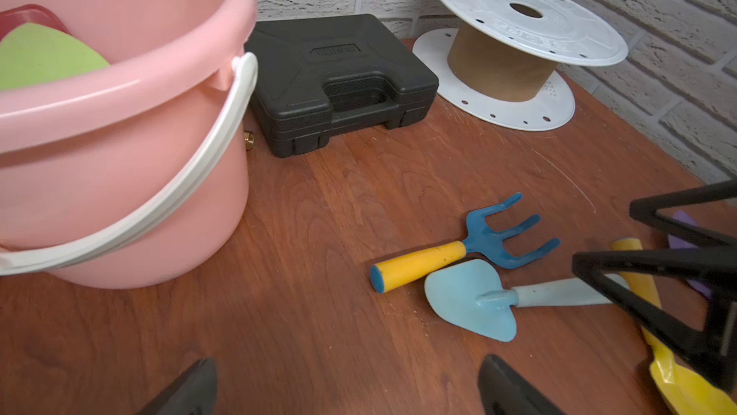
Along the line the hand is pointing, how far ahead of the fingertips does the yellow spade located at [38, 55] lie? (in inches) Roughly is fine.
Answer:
6 inches along the approach axis.
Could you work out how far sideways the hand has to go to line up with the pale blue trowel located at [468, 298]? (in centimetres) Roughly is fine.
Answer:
11 centimetres right, approximately.
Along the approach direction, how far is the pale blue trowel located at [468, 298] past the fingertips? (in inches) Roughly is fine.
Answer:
It's 5 inches.
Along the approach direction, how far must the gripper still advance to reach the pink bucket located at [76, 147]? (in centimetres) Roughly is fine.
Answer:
About 4 centimetres.
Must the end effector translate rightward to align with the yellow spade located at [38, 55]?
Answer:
No.
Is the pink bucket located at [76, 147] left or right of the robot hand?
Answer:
Left, I think.
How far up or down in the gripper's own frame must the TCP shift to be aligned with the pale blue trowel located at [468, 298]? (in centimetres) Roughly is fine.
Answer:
Move 10 centimetres down.
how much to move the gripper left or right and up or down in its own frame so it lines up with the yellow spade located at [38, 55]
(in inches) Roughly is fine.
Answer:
You'd move 8 inches left and 4 inches up.
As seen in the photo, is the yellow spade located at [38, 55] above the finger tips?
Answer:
Yes.
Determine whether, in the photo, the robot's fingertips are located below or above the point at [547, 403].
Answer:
In the photo, the robot's fingertips are above the point at [547, 403].
